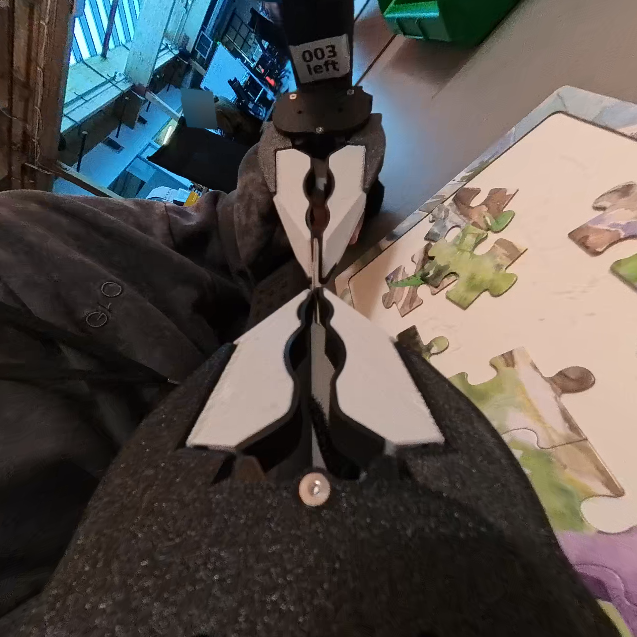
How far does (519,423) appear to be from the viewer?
12.5cm

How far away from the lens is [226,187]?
111.3cm

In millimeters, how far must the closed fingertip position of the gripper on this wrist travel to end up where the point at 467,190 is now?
150

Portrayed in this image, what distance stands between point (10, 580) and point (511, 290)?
0.439 metres

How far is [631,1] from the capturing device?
167mm

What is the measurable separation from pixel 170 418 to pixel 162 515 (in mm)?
26

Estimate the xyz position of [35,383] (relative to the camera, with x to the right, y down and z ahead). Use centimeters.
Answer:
(-29.8, 6.9, 28.2)

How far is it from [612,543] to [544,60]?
29.9 cm

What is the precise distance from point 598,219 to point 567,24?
18.4cm

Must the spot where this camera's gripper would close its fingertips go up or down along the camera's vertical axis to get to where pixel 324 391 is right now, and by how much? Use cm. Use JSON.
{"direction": "down", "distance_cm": 7.9}

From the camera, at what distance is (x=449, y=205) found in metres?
0.212

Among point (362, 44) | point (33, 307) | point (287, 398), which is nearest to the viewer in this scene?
point (287, 398)

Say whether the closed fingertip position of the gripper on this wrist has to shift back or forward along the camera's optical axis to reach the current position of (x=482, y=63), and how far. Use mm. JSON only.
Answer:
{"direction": "forward", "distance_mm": 101}

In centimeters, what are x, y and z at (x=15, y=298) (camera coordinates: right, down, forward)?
(-34.6, -2.3, 30.5)

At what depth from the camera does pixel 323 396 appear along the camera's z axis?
23.2cm

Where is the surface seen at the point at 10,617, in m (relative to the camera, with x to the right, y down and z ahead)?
(-0.229, 0.222, 0.198)

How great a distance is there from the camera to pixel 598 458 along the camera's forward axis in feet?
0.337

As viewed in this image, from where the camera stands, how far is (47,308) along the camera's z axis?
1.031 feet

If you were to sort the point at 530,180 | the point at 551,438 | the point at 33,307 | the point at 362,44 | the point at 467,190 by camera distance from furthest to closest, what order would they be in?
the point at 362,44, the point at 33,307, the point at 467,190, the point at 530,180, the point at 551,438

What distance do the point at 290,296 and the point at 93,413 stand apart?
262 mm

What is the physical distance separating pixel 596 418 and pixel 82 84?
23.310ft

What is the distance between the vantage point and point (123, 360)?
1.071ft

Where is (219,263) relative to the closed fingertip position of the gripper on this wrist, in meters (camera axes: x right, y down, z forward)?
(-0.171, -0.080, 0.309)

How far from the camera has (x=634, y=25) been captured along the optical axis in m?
0.160

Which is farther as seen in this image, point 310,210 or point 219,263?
point 219,263

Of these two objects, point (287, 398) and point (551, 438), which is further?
point (551, 438)

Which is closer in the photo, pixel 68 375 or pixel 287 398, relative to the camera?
pixel 287 398
